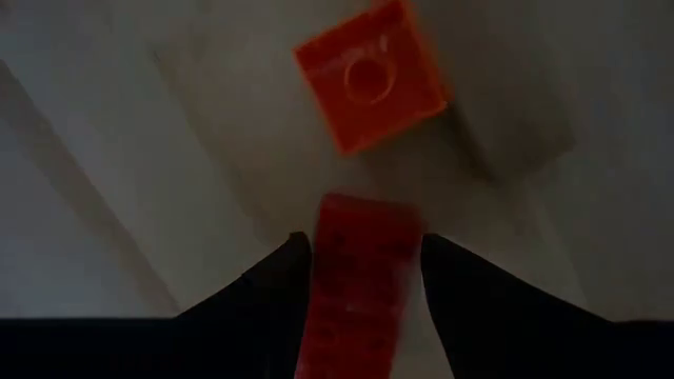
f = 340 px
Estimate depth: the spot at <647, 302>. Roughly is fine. Maybe 12 centimeters.
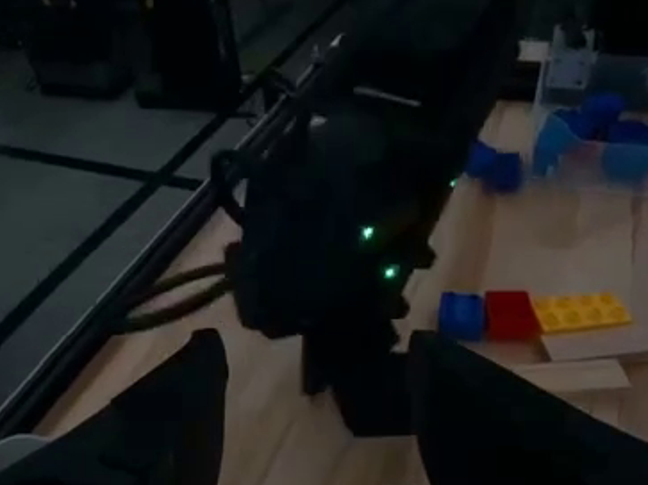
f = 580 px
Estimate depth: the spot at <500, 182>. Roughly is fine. Maybe 60 centimeters.
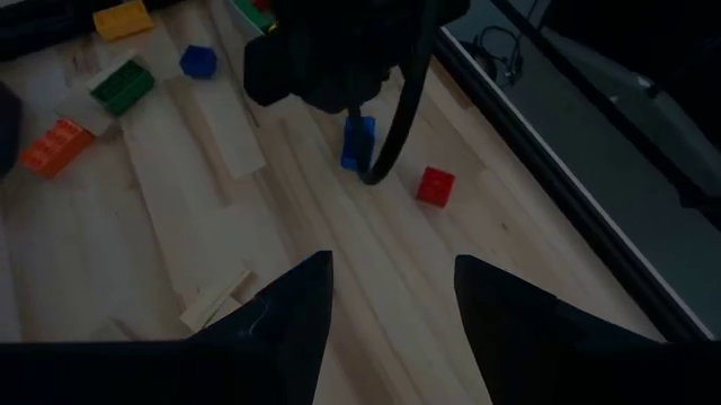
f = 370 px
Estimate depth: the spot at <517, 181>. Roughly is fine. Maybe 40 centimeters.
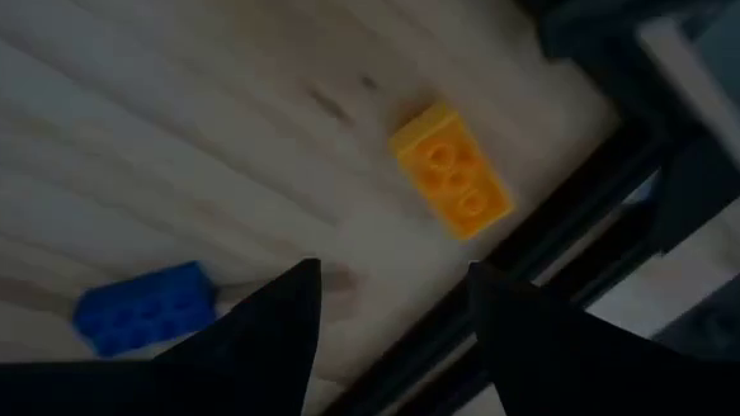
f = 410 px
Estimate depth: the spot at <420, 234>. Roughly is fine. Maybe 23 centimeters.
